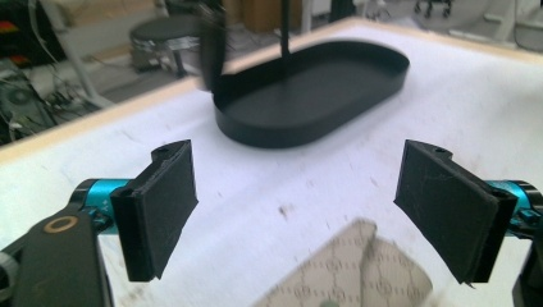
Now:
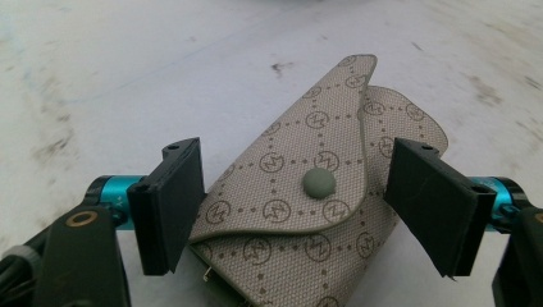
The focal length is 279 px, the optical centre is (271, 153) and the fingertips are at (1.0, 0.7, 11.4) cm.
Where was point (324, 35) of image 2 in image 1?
[311, 179]
